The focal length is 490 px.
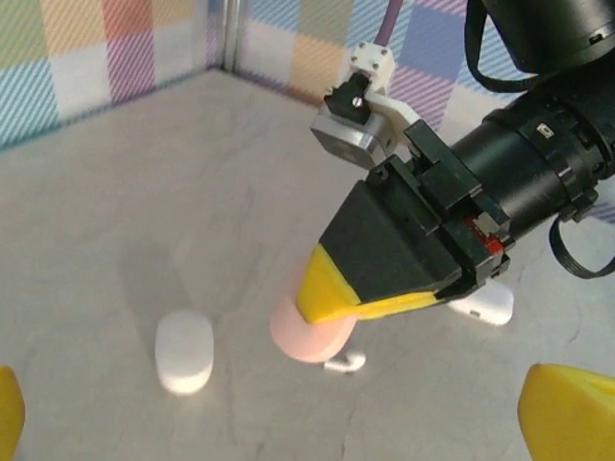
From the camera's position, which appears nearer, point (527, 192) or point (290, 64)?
point (527, 192)

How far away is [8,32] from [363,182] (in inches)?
18.73

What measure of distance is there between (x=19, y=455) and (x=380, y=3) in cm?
67.8

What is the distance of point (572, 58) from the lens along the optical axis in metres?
0.21

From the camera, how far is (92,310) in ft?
1.24

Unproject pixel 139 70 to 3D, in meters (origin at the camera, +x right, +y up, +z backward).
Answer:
(-0.246, 0.234, -0.695)

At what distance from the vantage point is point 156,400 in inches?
13.05

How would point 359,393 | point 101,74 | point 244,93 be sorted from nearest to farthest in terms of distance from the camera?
point 359,393 < point 101,74 < point 244,93

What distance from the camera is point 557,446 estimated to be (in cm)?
8.4

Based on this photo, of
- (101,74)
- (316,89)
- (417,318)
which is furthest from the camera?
(316,89)

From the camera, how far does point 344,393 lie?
1.193 feet

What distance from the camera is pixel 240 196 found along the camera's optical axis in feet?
1.74

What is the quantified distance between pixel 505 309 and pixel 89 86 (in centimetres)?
55.6

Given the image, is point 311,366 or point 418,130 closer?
point 418,130

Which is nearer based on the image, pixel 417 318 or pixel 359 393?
pixel 359 393

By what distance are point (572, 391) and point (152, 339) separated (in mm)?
333

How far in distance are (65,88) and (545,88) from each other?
559mm

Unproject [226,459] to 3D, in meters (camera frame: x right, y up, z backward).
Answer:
(-0.051, -0.143, -0.310)

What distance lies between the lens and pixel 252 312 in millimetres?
408

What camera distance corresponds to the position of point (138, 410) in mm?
323

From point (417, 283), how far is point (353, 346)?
0.19m

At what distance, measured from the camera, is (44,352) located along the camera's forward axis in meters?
0.34

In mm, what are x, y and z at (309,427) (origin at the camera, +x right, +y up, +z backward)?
(1, -132, -338)
